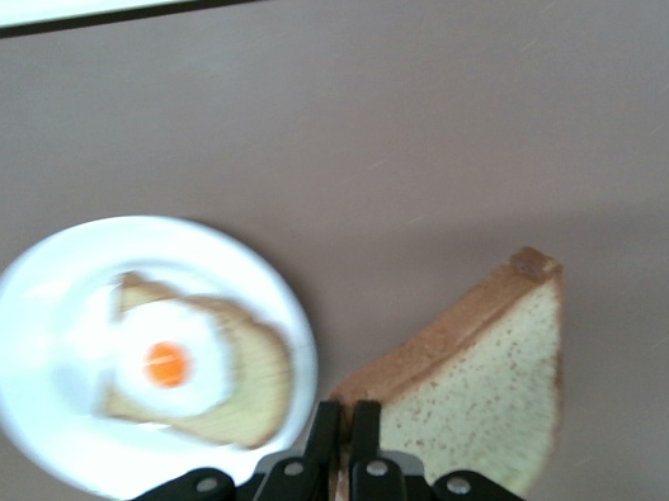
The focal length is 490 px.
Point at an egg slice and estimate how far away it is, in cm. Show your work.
Position in the image: (172, 369)
Opposite edges: (116, 358), (230, 358)
Apparent span = 230 - 116 = 114 px
Real span ~ 8.3 cm
Distance from the camera = focal length * real span / apparent span = 490 * 8.3 / 114 = 35.7 cm
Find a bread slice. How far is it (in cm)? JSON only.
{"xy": [469, 392], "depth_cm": 18.7}
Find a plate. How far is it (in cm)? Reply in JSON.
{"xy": [42, 354], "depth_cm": 35.2}
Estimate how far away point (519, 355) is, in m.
0.208
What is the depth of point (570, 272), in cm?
38.6
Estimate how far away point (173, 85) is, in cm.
33.4
